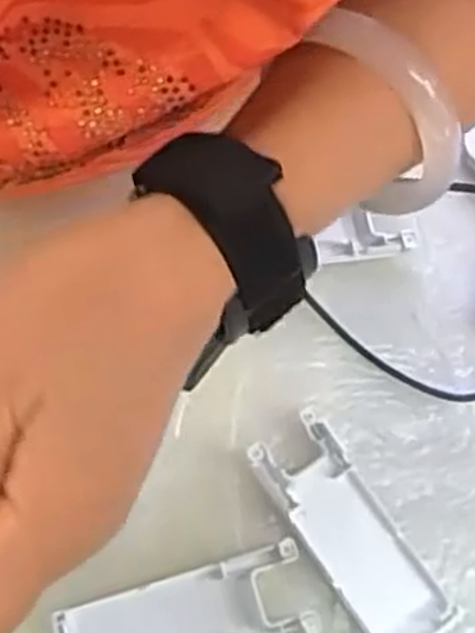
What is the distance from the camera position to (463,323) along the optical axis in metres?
0.460

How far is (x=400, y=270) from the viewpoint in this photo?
1.510 feet

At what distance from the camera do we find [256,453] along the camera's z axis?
41.6cm

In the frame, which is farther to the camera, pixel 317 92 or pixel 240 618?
pixel 240 618

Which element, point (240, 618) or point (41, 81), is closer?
point (41, 81)

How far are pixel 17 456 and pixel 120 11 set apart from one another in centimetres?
11.2

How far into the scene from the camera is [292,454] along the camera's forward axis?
0.426 m

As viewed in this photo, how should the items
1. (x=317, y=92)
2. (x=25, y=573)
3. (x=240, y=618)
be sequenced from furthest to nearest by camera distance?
(x=240, y=618), (x=317, y=92), (x=25, y=573)

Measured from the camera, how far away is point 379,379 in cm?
44.7

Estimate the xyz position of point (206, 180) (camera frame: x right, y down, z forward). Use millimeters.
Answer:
(-8, -36, 246)

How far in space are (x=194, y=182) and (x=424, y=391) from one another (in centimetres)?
23.6

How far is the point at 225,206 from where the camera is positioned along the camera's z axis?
244mm

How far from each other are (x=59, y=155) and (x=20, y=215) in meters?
0.221

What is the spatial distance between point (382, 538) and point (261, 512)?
54 millimetres

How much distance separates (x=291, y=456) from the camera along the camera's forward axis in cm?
42.6

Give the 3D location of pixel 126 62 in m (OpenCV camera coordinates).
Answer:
(-0.029, -0.067, 0.236)

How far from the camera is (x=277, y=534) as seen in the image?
420 mm

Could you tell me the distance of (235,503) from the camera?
1.374 feet

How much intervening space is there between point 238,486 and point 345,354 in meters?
0.081

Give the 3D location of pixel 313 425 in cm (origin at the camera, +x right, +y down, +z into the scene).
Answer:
(3.4, 4.8, 42.4)

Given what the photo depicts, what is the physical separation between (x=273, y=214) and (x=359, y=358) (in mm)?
211

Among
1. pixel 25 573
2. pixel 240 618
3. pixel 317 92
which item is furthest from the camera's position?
pixel 240 618

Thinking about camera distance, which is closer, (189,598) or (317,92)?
(317,92)
